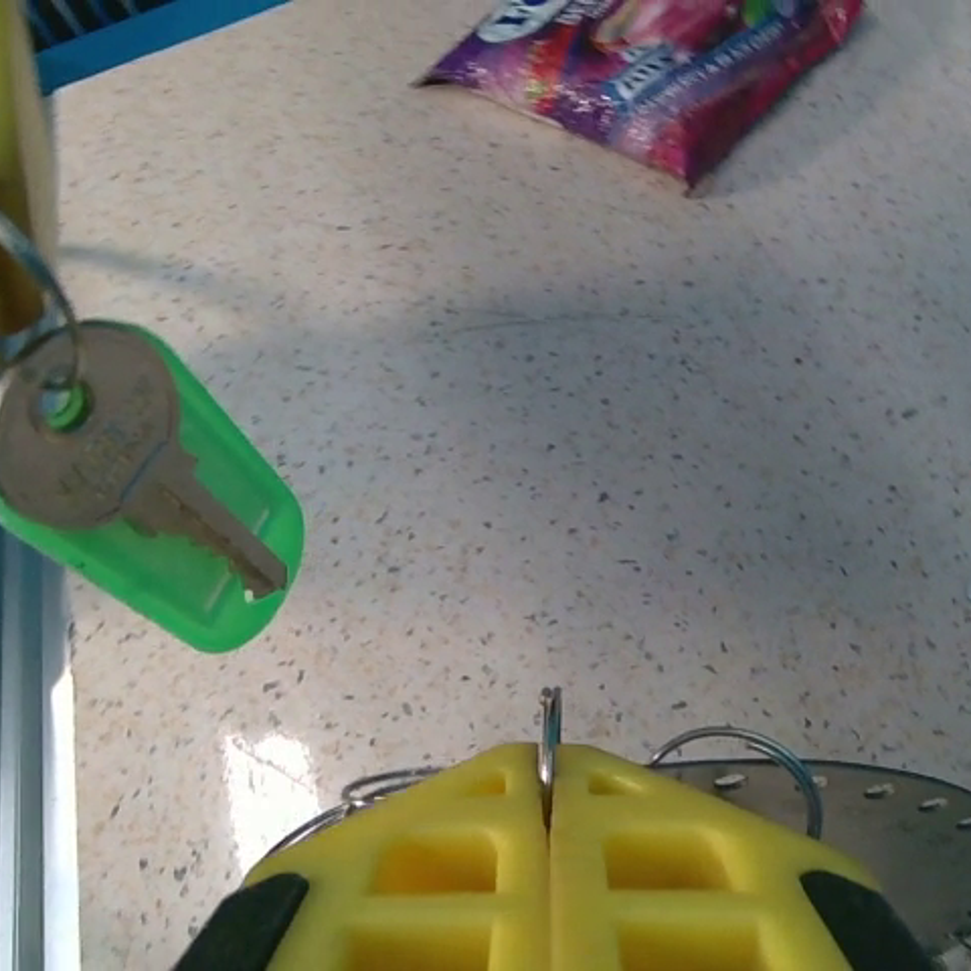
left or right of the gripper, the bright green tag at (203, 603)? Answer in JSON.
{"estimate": "left"}
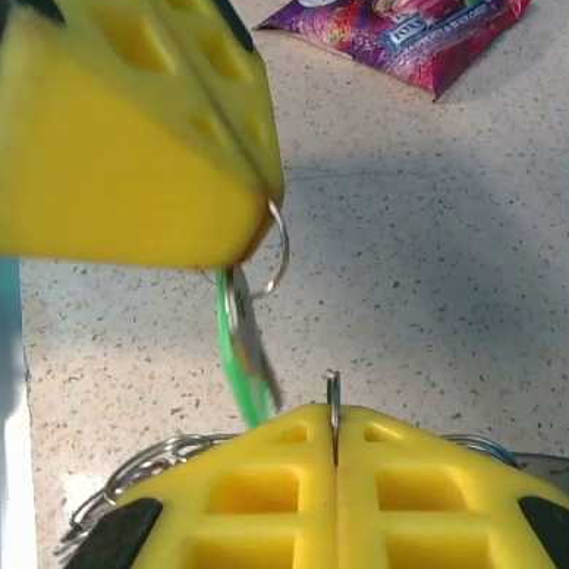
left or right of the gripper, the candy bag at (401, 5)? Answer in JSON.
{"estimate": "right"}
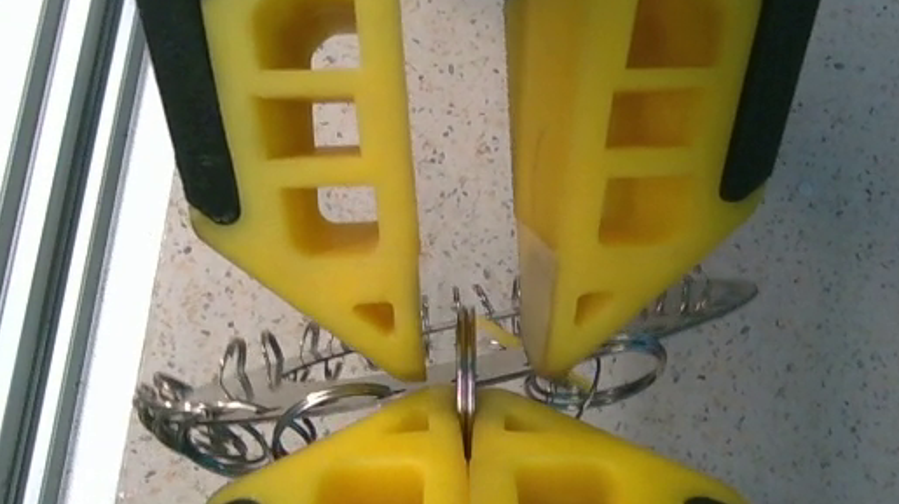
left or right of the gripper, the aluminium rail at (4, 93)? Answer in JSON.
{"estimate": "left"}
